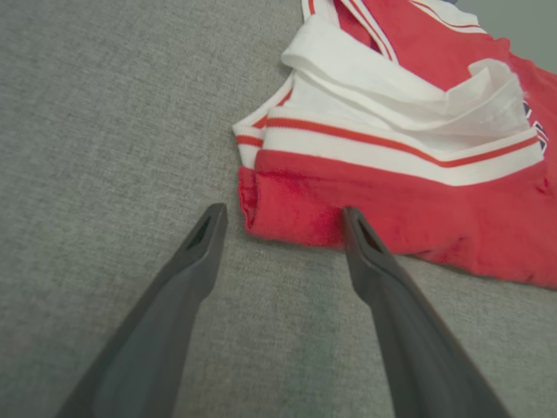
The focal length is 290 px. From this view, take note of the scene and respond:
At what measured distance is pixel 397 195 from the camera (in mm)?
113

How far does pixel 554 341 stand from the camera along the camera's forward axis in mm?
138

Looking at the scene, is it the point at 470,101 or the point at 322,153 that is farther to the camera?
the point at 470,101

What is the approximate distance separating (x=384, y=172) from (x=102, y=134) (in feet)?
0.34

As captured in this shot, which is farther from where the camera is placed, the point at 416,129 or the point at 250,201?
the point at 416,129

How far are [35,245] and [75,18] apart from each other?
0.09 m

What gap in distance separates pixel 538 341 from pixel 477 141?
101 mm

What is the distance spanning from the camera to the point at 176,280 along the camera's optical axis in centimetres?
7.0

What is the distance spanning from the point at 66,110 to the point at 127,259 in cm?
5.5

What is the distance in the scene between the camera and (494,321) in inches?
5.03

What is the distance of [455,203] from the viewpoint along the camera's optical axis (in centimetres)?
12.5

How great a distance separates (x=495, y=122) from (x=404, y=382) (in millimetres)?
129

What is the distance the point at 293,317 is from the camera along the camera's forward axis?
0.10m

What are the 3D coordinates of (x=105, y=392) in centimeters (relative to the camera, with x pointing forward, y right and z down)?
(5.0, -3.2, 3.4)

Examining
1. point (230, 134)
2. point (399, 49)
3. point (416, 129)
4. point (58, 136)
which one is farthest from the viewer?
point (399, 49)

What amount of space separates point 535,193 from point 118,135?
0.21m

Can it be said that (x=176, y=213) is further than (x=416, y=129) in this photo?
No

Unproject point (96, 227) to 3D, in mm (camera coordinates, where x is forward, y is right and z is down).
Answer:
(83, -55, 6)

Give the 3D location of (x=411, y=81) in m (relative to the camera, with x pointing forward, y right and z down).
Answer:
(0.137, 0.066, -0.063)

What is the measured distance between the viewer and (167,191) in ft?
0.31

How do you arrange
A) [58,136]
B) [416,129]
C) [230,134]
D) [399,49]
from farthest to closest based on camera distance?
[399,49] > [416,129] > [230,134] > [58,136]

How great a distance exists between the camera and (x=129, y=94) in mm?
100

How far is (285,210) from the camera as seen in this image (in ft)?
0.33
